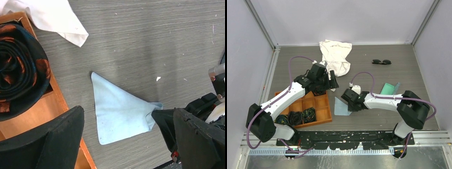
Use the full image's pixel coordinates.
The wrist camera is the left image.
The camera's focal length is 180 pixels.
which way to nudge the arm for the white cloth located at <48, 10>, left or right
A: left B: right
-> A
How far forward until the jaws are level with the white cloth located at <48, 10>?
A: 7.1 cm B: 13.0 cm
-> B
